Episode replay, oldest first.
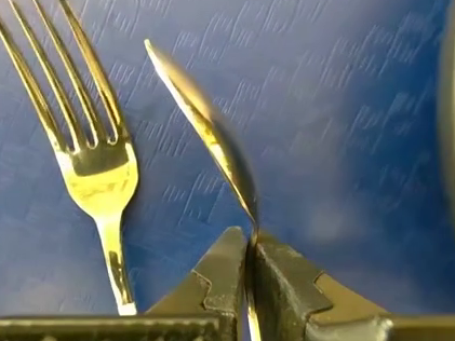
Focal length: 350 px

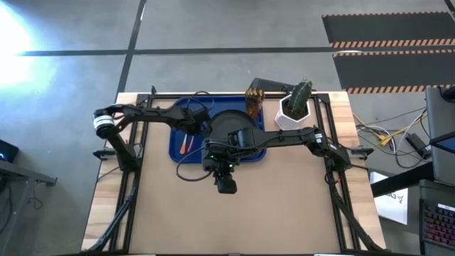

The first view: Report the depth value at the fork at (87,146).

12.2 cm.

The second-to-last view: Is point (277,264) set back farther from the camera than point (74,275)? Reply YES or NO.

NO.

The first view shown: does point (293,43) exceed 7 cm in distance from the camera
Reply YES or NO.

YES.

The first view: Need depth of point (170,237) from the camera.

12.4 cm.

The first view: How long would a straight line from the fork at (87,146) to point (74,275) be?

4.8 cm.

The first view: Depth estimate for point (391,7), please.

12.5 cm.

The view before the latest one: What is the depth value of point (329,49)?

12.6 cm.

